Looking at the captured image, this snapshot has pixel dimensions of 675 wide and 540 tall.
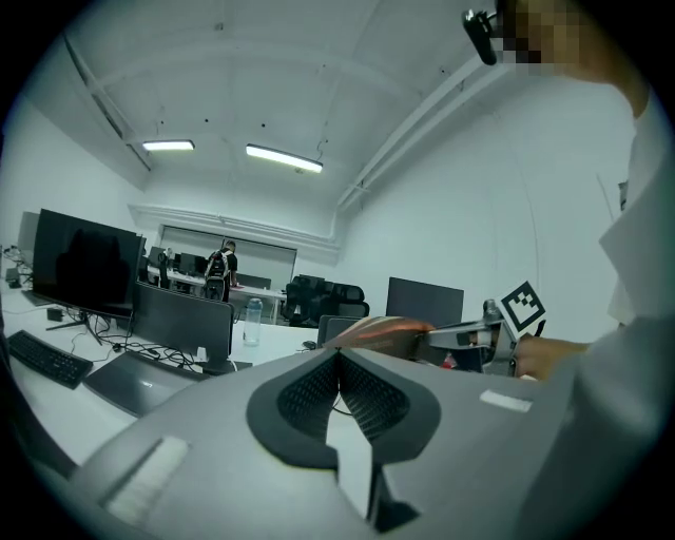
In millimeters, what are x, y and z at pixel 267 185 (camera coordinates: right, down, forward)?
(-1566, -1909, 3192)

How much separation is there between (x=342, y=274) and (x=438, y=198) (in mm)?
2375

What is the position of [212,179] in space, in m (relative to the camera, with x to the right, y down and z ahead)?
(-2.846, -2.057, 2.815)

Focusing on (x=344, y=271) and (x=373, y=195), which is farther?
(x=344, y=271)

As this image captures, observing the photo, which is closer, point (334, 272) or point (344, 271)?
point (344, 271)

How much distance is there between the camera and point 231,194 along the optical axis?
2.979 m

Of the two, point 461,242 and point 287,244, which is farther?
point 287,244

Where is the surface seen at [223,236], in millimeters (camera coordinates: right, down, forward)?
(-2648, -759, 3219)

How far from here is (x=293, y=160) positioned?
1997 mm

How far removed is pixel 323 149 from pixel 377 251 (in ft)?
6.602

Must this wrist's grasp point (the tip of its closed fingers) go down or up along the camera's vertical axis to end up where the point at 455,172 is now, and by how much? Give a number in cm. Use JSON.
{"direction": "up", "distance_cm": 103.1}

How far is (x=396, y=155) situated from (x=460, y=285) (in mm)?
1670

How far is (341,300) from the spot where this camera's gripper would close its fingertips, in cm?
136.3

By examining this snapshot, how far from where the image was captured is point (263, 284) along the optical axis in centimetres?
325.3

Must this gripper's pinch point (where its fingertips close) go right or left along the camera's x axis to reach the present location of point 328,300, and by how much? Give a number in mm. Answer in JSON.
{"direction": "left", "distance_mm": 80}

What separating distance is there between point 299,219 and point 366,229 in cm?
157.2

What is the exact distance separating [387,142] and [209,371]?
7.839ft

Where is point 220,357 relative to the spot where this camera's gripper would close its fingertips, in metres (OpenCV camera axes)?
(-0.474, 0.302, 0.401)

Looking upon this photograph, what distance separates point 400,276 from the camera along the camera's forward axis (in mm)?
1815

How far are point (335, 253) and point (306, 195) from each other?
1.540m

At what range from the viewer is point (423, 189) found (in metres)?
1.640

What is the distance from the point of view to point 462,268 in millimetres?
1121

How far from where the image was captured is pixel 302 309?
2.694 meters

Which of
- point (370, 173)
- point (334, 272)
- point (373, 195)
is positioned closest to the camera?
point (370, 173)

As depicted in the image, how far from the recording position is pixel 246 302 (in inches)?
121.48

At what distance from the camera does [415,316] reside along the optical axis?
666mm

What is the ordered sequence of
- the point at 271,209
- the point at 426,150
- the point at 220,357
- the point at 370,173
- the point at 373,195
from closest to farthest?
the point at 220,357 → the point at 426,150 → the point at 370,173 → the point at 373,195 → the point at 271,209
